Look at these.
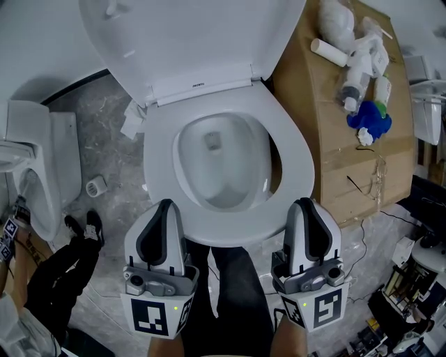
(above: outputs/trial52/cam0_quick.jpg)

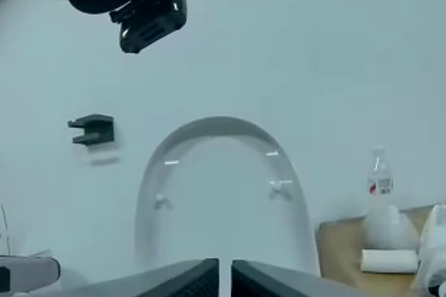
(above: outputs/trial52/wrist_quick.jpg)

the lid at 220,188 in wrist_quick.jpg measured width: 346 mm
